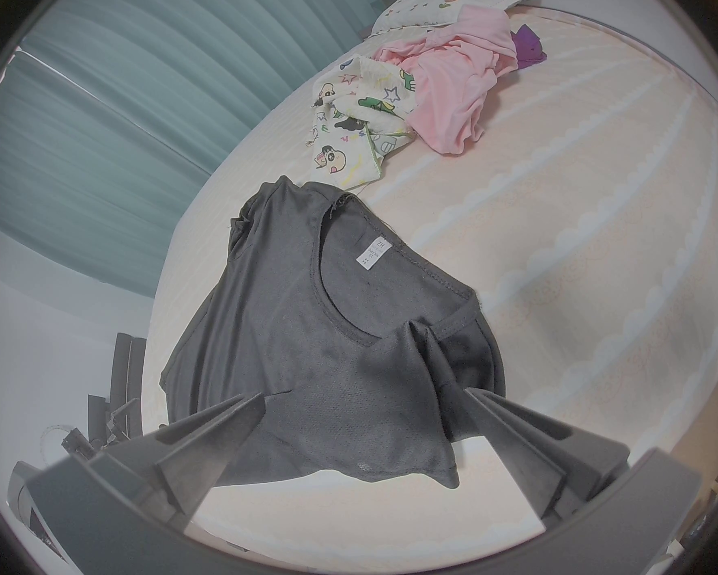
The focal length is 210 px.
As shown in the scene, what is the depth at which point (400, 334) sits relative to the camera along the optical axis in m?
0.131

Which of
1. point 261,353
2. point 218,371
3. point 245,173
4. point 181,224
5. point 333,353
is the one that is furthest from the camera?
point 181,224

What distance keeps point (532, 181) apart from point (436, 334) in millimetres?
158

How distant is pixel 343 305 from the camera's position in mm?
188

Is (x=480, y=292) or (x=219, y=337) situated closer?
(x=480, y=292)

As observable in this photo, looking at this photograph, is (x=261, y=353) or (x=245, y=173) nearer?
(x=261, y=353)

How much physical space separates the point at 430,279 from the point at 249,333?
8.68 inches

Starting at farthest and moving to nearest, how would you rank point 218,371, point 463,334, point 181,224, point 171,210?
point 171,210
point 181,224
point 218,371
point 463,334

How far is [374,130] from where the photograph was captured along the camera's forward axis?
0.212m

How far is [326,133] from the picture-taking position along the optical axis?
233 millimetres

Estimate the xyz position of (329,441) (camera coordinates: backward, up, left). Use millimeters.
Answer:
(-124, -105, 20)

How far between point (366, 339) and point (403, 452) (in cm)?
8.6

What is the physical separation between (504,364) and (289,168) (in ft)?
1.419

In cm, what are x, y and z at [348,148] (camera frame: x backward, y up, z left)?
(-21.7, 16.0, 1.2)

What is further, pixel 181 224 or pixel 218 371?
pixel 181 224

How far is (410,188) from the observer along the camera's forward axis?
0.656ft

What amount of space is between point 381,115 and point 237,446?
30.6 cm

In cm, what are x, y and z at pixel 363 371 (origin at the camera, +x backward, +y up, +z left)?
(-13.1, -5.4, -0.3)

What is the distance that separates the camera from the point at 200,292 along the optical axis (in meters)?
0.402

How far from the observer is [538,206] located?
0.132 meters

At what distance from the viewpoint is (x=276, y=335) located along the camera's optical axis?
217mm

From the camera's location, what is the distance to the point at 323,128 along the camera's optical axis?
23.8cm

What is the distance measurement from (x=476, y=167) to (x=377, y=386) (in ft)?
0.681
